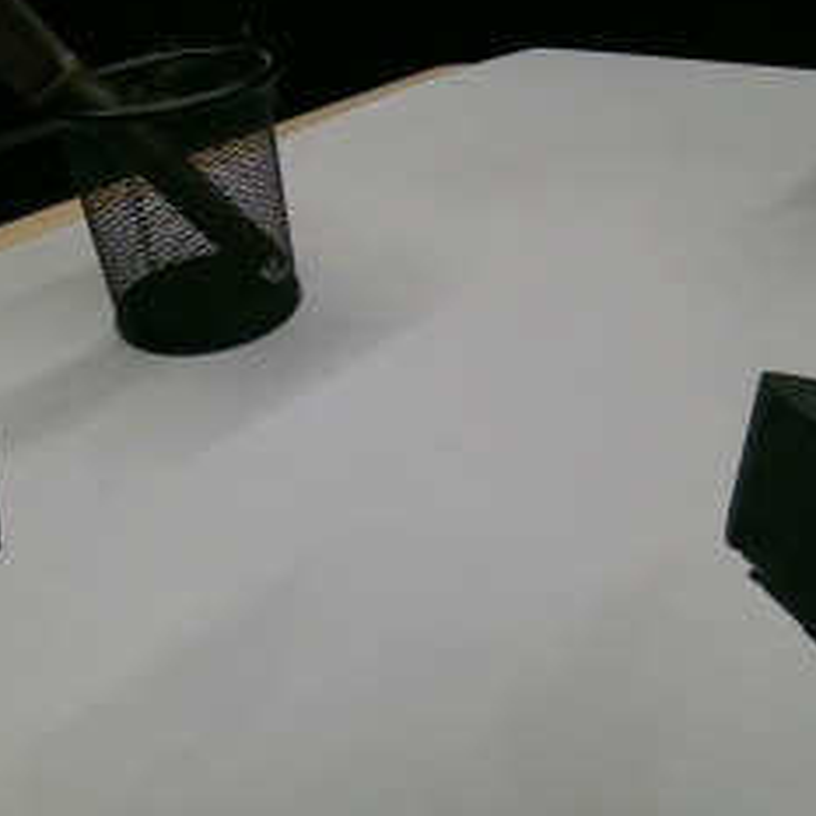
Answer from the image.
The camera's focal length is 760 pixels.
> camera to the cup at (x=169, y=152) distance pls
No need to be exact.
0.27 meters.
> what length is the cup at (x=169, y=152)
No need to be exact.
0.12 meters.
> Does the cup at (x=169, y=152) measure less than 0.04 meters from side to side?
No.
